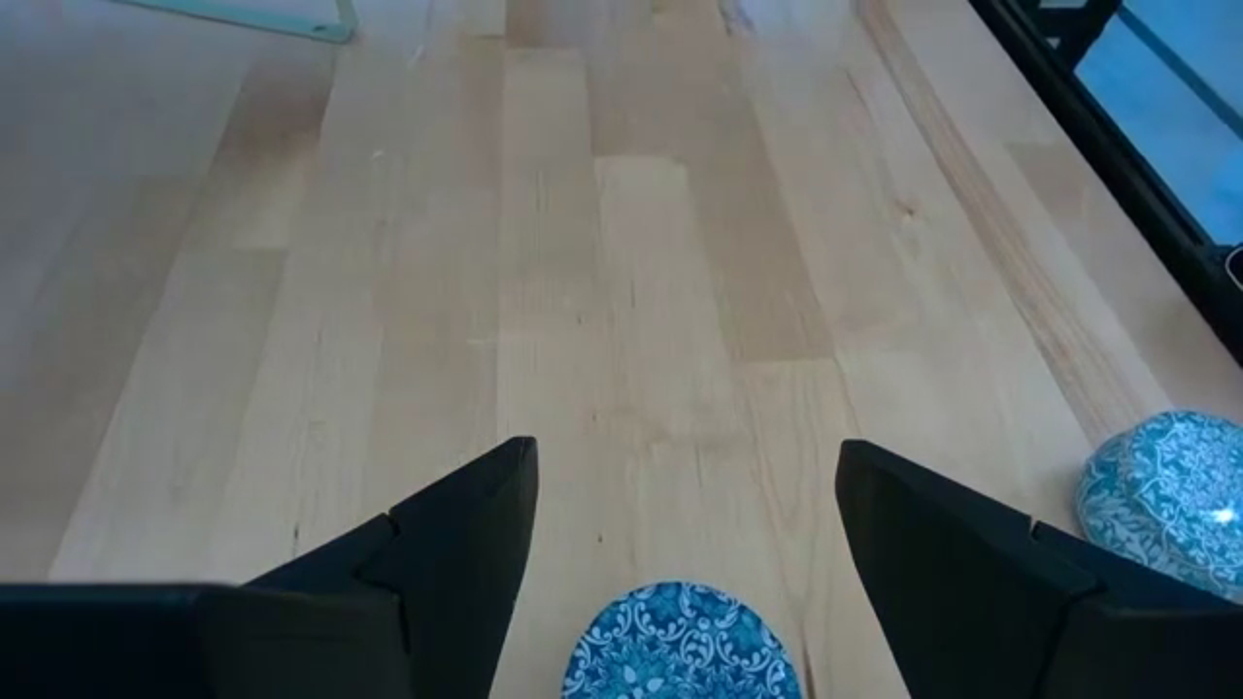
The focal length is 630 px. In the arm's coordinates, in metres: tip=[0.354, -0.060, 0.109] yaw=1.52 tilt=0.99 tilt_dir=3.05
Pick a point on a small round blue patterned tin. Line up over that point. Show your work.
Small round blue patterned tin: pixel (674, 643)
Going straight down, the gripper lands at: (643, 597)
Error right in the image ~ 0.009 m
Error up in the image ~ -0.012 m
Image right, in the arm's axes = (cos(yaw), sin(yaw)) = (cos(1.52), sin(1.52)) = (0.051, 0.999)
Image up, in the arm's axes = (-sin(yaw), cos(yaw)) = (-0.999, 0.051)
Move = error right * image right + error up * image up = 0.009 * (0.051, 0.999) + (-0.012) * (-0.999, 0.051) = (0.012, 0.008) m
New position = tip + move = (0.354, -0.060) + (0.012, 0.008) = (0.366, -0.052) m
Length of the move = sqrt(0.012**2 + 0.008**2) = 0.014 m
Lined up to begin with (within 0.02 m)? 0.014 < 0.02, so yes
